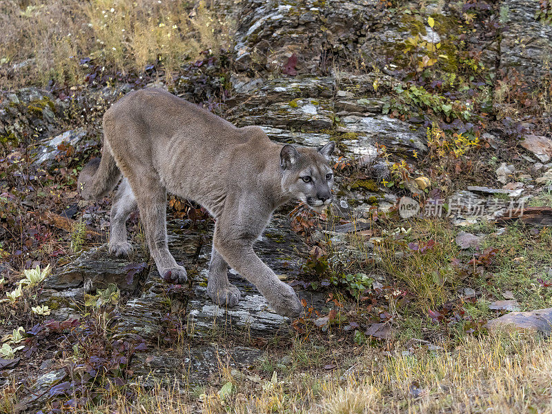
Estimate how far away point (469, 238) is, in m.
13.41
